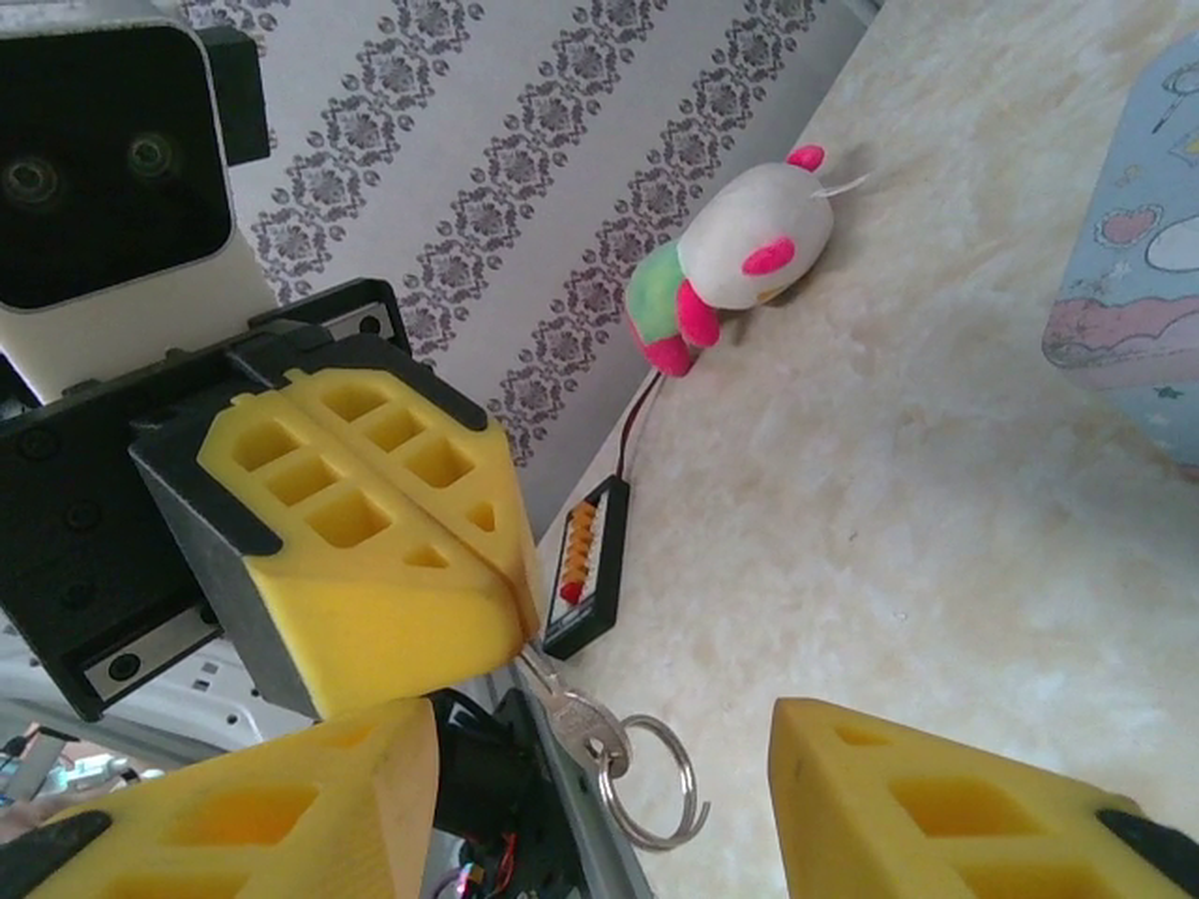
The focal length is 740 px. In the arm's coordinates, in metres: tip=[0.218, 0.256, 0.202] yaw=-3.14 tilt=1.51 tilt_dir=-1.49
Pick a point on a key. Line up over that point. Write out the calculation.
Key: pixel (566, 712)
Spot straight below the gripper: below the image
Gap right in the image ≈ -0.018 m
Gap up in the image ≈ 0.018 m
Image right, in the arm's axes = (cos(yaw), sin(yaw)) = (cos(-3.14), sin(-3.14)) = (-1.000, -0.002)
Image up, in the arm's axes = (-sin(yaw), cos(yaw)) = (0.002, -1.000)
Move = gap right × image right + gap up × image up = -0.018 × (-1.000, -0.002) + 0.018 × (0.002, -1.000) = (0.018, -0.018) m
New position = tip + move = (0.218, 0.256) + (0.018, -0.018) = (0.236, 0.238) m
Length of the move = √(0.018² + (-0.018)²) = 0.025 m
Lined up already (within 0.02 m)? 0.025 ≥ 0.02, so no
